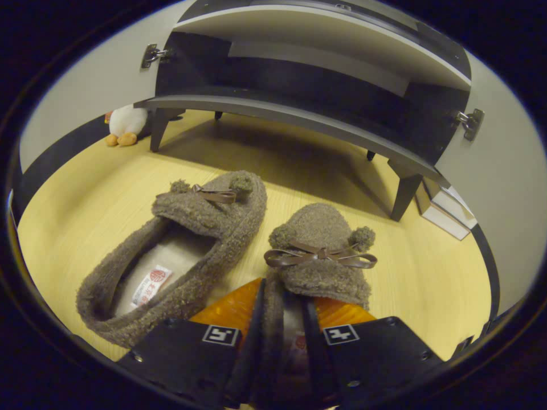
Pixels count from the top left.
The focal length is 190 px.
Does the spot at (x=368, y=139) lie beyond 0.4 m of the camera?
No.

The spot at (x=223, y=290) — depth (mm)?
142 mm.

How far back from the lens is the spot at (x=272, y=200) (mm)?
250 mm.

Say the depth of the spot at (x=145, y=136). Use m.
0.334 m.

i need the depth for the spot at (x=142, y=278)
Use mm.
104 mm.

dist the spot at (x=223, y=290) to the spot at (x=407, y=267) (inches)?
9.7 in.

